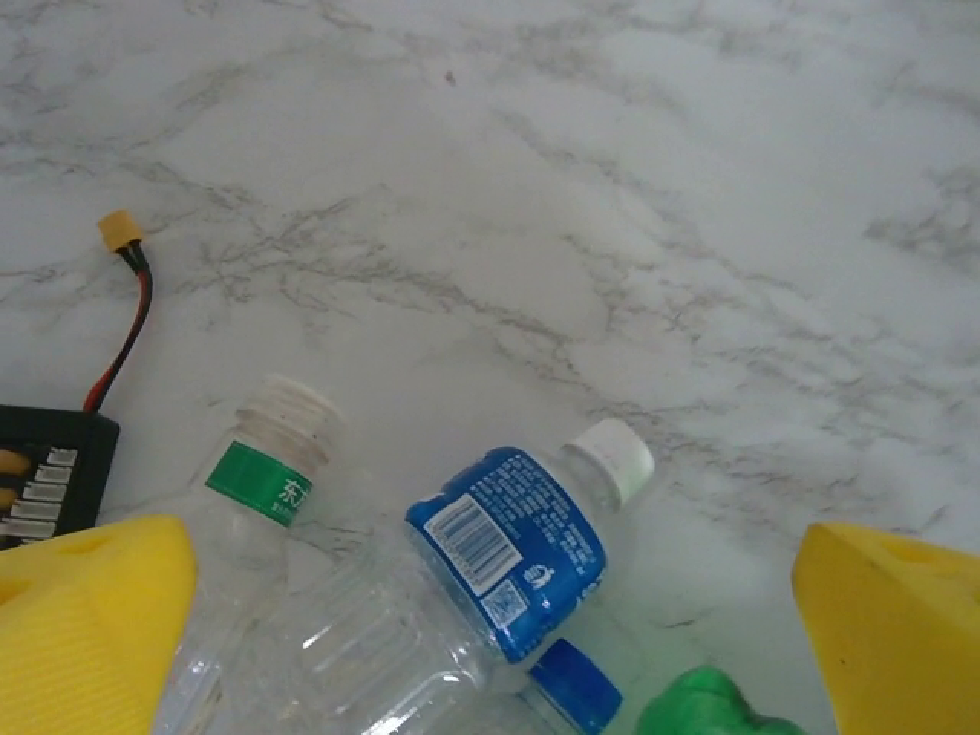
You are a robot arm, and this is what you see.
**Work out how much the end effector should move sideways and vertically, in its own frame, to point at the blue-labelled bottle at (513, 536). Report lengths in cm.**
To center the blue-labelled bottle at (513, 536) on the tool axis, the gripper moves 0.6 cm to the right and 6.8 cm down.

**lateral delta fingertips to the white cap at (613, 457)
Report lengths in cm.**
Roughly 4.4 cm to the right for the white cap at (613, 457).

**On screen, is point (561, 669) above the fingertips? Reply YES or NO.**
NO.

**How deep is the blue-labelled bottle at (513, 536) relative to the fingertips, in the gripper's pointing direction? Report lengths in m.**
0.070 m in the pointing direction.

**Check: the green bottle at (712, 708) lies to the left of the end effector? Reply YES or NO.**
NO

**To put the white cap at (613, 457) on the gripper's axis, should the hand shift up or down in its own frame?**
In the tool frame, the vertical direction toward the white cap at (613, 457) is down.

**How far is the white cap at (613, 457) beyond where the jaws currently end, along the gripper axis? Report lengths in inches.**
Something like 4.3 in.

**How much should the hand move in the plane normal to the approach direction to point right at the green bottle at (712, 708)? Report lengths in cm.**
The sideways and vertical offset from the gripper's axis to the green bottle at (712, 708) is 7.1 cm to the right and 12.0 cm down.

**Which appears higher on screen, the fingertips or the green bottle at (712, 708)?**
The fingertips are higher in the photo.

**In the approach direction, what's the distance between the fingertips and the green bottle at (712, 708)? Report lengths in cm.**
Close to 4.6 cm.

